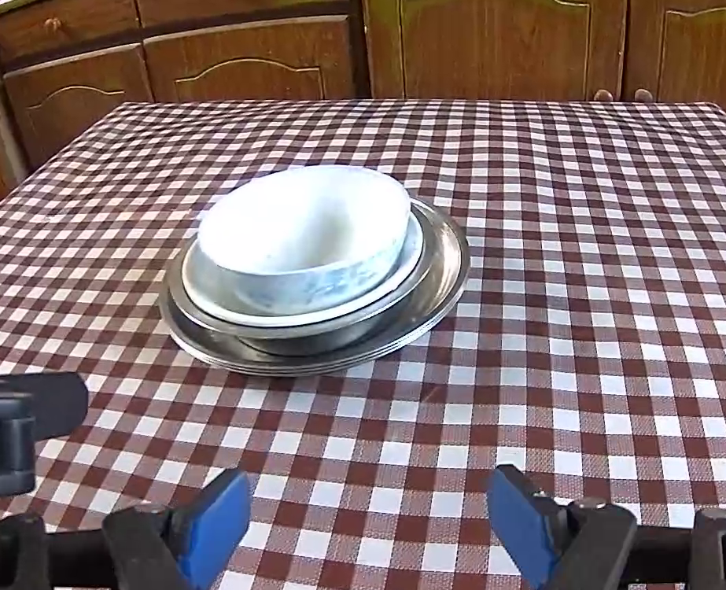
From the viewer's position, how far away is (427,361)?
357 millimetres

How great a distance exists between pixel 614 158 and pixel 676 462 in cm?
38.5

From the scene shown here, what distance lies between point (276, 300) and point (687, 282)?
300 millimetres

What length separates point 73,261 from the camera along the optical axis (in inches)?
19.78

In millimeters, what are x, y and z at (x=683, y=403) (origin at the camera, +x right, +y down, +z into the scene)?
(191, 62, 306)

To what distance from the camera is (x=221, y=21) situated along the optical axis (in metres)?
0.854

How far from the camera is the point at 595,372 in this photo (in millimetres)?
335

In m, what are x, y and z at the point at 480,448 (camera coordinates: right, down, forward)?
(0.063, 0.081, 0.300)

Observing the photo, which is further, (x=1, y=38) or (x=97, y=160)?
(x=1, y=38)

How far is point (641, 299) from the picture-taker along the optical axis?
38.4cm

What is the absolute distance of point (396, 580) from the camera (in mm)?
245

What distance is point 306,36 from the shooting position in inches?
33.18

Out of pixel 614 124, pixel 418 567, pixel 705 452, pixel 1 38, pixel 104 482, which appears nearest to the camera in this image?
pixel 418 567

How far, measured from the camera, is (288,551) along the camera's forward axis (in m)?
0.264

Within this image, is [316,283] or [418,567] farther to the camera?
[316,283]

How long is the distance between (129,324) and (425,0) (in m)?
0.612

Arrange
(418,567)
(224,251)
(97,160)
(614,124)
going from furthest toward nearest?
(97,160)
(614,124)
(224,251)
(418,567)

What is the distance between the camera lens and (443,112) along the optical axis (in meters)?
0.682

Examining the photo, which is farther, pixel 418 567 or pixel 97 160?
pixel 97 160

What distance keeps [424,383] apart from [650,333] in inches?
6.21

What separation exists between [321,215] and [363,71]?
0.555 m

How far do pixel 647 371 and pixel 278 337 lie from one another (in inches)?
8.90

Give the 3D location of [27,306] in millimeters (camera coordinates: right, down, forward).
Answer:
(-296, 6, 456)
